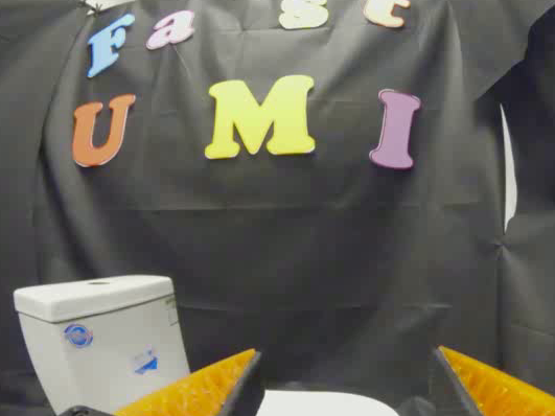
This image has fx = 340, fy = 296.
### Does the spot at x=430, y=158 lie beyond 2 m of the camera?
no

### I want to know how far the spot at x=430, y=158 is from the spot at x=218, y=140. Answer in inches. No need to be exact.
~30 in

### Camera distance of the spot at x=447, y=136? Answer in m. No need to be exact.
~1.05 m

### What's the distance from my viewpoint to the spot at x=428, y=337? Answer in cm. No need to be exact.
~104 cm

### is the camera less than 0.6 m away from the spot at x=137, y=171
no

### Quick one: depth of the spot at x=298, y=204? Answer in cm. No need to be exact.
~115 cm

